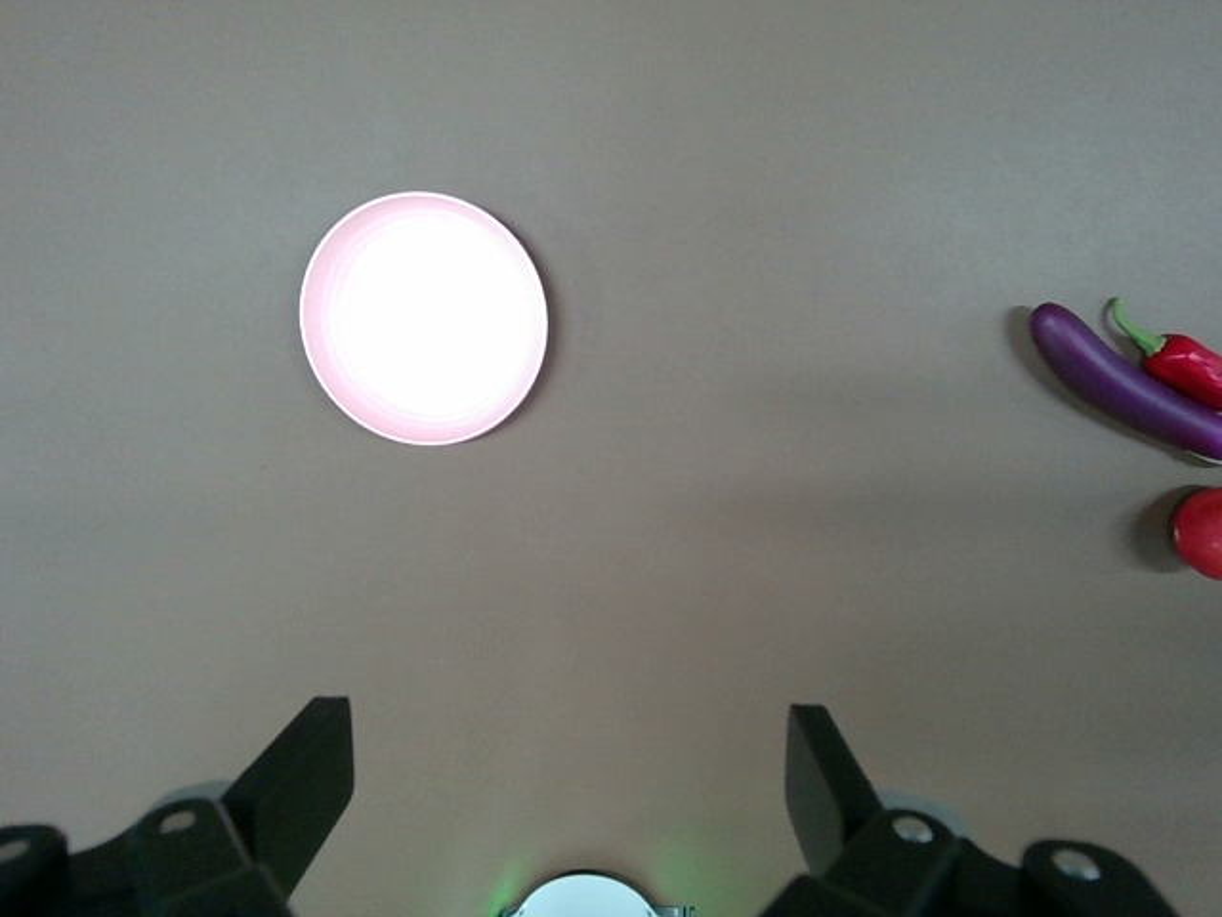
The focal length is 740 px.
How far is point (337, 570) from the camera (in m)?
0.654
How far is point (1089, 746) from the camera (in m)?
0.683
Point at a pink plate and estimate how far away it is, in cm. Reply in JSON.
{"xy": [424, 318], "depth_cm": 59.9}
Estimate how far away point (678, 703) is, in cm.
67.8
